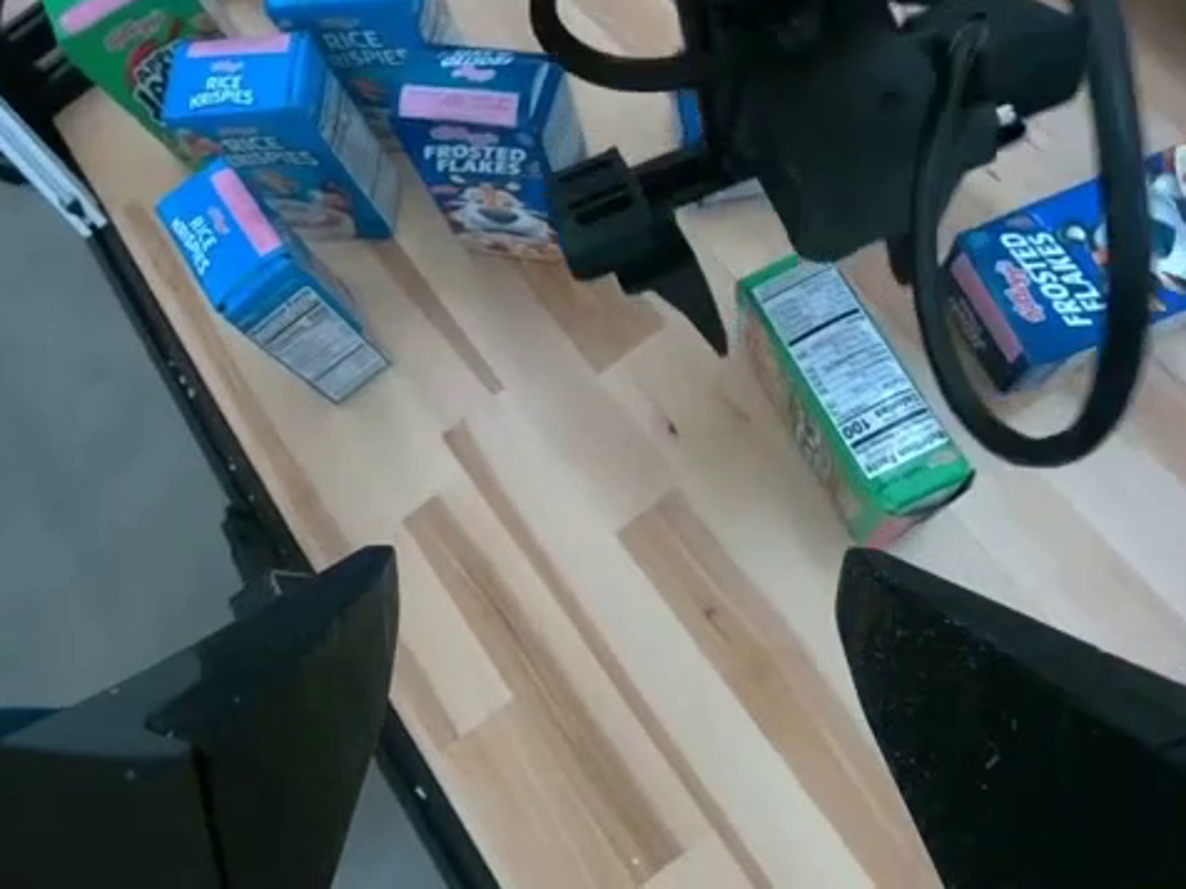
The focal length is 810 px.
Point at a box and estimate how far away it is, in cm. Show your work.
Location: (890, 464)
Edges: (758, 273), (923, 519)
Apparent span = √((923 - 758)² + (519 - 273)²) = 296 px
True span ≈ 12.4 cm
Depth = focal length × true span / apparent span = 810 × 12.4 / 296 = 33.9 cm
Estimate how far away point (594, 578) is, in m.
0.401
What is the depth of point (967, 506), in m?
0.376
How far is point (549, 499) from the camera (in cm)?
41.8
